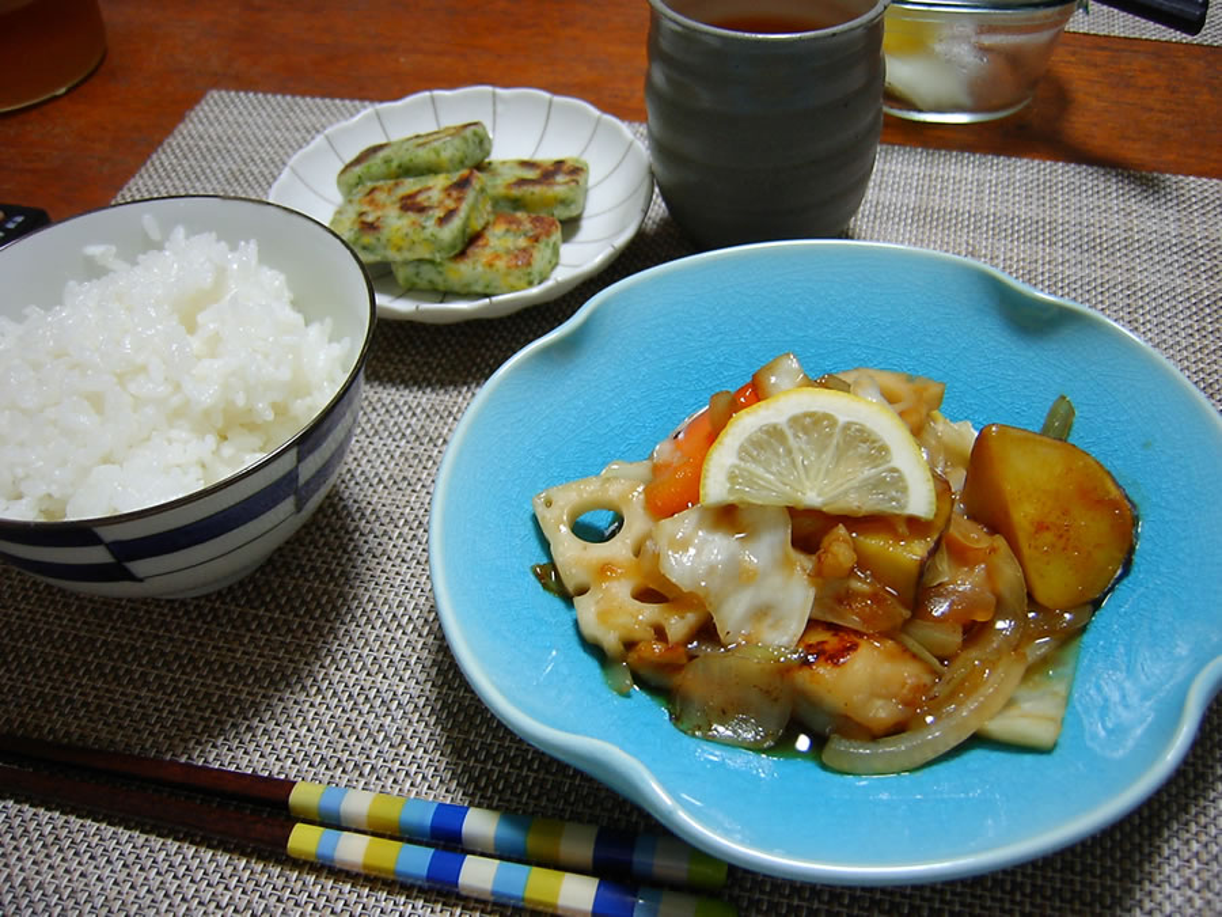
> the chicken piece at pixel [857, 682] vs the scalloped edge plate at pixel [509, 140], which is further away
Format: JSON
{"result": "scalloped edge plate"}
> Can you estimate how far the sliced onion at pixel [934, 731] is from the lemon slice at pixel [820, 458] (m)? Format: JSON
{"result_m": 0.068}
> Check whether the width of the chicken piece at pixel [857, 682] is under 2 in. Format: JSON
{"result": true}
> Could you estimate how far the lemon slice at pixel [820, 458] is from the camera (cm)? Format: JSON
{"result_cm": 29.9}
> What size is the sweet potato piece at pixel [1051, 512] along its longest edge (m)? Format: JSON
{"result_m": 0.049}
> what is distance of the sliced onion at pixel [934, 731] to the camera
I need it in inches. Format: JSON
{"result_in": 10.9}
